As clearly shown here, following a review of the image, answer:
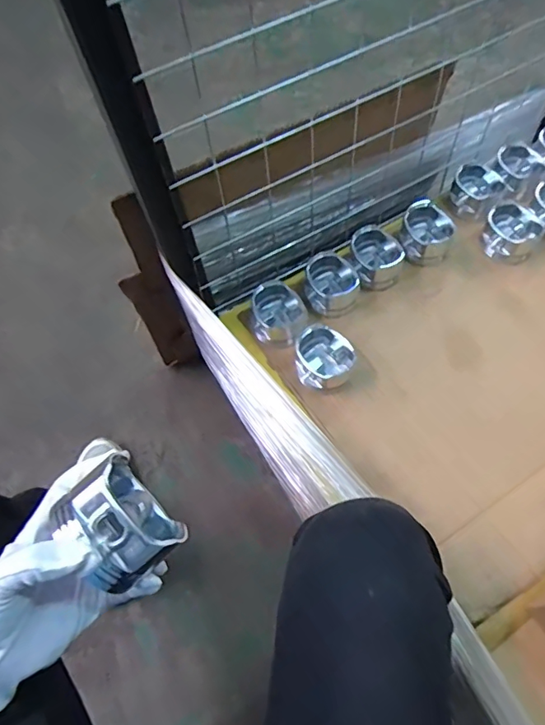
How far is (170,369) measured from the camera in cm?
97.7

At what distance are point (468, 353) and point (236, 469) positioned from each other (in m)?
0.428

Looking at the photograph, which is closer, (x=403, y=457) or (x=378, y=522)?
(x=378, y=522)

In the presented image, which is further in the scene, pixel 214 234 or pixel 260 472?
pixel 260 472

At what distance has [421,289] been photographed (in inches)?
28.09

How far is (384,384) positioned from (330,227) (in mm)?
248

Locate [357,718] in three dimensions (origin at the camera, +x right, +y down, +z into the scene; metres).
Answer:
(0.057, 0.238, 0.334)

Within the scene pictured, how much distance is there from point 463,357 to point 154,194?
434 millimetres

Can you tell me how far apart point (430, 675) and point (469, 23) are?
65.3cm

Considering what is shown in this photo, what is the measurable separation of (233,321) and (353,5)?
1.270 feet

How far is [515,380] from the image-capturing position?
0.641 meters

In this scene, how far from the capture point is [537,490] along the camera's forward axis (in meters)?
0.561

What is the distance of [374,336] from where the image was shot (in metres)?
0.677

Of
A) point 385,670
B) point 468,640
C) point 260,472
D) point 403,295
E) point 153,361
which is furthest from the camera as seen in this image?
point 153,361

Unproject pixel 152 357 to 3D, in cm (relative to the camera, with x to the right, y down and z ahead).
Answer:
(-23.1, -1.0, 96.6)

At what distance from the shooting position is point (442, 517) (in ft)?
1.849

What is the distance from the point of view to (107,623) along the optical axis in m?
0.762

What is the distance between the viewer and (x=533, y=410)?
2.027 feet

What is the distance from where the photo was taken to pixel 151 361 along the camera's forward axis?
971 millimetres

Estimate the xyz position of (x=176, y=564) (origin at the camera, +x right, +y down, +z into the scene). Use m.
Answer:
(-0.157, 0.332, 0.821)

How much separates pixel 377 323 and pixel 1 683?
55.2cm

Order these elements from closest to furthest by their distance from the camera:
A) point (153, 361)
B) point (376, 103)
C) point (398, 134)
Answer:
point (376, 103), point (398, 134), point (153, 361)

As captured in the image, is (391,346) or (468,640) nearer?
(468,640)
